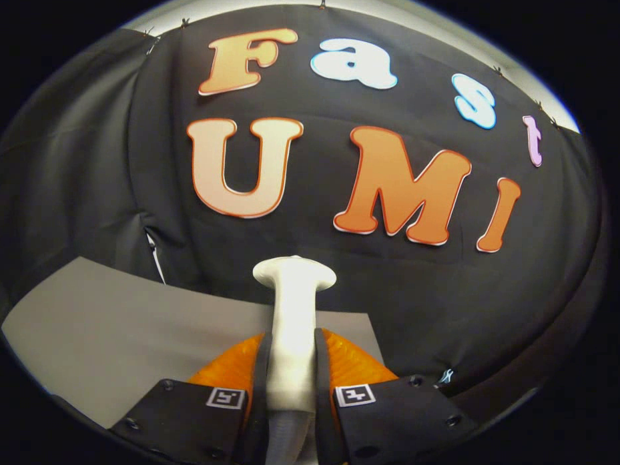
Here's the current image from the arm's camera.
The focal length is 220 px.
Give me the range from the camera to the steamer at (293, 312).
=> 13.8 centimetres
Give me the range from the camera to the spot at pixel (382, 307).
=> 71.2 centimetres
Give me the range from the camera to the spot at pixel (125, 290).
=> 21.2 centimetres
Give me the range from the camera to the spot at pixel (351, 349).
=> 10.4 centimetres
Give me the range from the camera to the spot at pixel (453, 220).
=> 58.5 centimetres
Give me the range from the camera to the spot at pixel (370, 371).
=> 8.1 centimetres
